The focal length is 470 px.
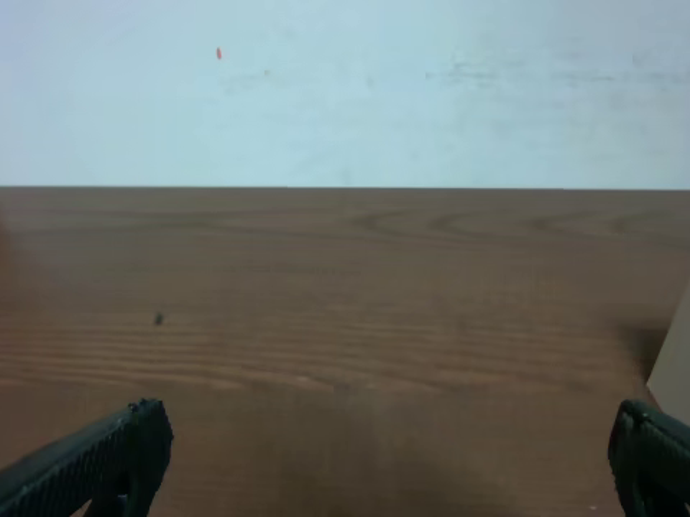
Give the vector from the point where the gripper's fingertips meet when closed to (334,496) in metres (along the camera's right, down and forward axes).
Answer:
(-0.013, 0.097, 0.161)

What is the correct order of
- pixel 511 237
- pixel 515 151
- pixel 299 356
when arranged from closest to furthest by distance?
pixel 299 356 → pixel 511 237 → pixel 515 151

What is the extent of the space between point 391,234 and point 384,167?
131 mm

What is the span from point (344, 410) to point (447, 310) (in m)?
0.132

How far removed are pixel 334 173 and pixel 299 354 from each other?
12.35 inches

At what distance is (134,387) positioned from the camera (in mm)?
333

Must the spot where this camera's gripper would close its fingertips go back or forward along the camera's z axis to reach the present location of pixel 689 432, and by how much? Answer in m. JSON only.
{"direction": "back", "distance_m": 0.025}

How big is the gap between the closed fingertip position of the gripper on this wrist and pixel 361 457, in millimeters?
198

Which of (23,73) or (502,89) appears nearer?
(502,89)

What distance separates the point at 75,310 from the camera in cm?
41.3

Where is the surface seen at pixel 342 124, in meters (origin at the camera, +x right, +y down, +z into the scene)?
(-0.002, -0.164, 0.574)

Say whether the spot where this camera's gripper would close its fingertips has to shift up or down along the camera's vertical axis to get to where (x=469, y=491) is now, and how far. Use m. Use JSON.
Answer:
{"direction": "down", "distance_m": 0.095}

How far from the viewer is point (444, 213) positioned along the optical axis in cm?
54.2

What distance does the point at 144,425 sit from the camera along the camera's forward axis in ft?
0.304

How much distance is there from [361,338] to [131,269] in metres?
0.248

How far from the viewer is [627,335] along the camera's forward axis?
351 millimetres

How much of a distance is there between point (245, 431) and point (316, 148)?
387mm

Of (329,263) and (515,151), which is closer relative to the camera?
(329,263)

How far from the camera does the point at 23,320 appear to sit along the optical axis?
1.327 ft

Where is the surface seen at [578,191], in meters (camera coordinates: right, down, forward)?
(0.303, -0.087, 0.581)

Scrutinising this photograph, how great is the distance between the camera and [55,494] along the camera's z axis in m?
0.071

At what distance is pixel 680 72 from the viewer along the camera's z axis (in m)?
0.505

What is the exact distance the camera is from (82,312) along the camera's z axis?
0.412 metres

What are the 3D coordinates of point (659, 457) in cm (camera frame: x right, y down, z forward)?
(5.1, 3.3, 7.2)

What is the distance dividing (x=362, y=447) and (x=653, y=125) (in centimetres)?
52.5

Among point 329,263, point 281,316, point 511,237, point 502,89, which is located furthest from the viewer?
point 502,89

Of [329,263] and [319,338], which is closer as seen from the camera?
[319,338]
